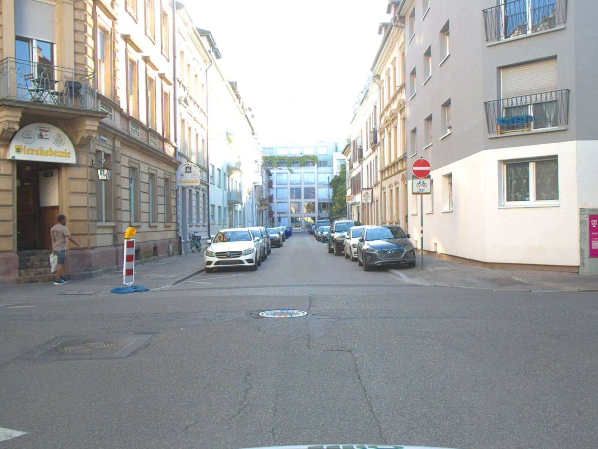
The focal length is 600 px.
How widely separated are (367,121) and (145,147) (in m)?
29.5

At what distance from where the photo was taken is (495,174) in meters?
17.6

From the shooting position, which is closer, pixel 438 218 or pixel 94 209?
pixel 94 209

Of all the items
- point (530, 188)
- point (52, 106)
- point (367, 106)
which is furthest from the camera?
point (367, 106)

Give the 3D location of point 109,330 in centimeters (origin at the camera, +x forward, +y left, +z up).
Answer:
(888, 275, -146)

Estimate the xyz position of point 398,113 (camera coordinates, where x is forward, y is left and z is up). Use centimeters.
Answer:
(3396, -565, 598)

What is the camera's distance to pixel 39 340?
830 cm

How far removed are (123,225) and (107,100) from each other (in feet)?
14.0

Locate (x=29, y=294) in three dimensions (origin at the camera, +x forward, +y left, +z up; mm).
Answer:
(14754, 6446, -1590)

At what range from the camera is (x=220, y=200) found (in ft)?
156

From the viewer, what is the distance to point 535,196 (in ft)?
55.9

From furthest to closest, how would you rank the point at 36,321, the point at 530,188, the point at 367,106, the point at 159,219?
1. the point at 367,106
2. the point at 159,219
3. the point at 530,188
4. the point at 36,321

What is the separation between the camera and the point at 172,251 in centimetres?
2894

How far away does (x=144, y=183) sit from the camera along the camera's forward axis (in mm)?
24491

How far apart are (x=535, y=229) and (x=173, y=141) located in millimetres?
18710

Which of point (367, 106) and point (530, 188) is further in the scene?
point (367, 106)

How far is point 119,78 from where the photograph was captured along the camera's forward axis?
20816 millimetres

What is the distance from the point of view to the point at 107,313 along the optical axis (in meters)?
10.2

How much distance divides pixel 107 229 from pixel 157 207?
715 cm

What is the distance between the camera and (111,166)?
20411mm

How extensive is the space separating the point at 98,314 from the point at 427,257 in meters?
16.8

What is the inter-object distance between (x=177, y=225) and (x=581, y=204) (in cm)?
2041

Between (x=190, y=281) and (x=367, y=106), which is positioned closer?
(x=190, y=281)
